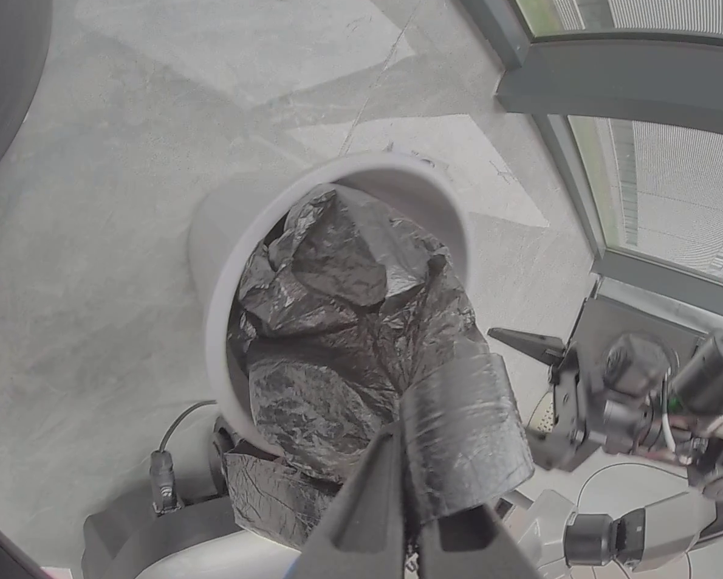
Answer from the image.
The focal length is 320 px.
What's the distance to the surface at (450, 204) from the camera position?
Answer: 0.226m.
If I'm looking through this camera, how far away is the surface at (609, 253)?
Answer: About 1.360m.
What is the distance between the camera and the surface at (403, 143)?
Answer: 0.452m or so.
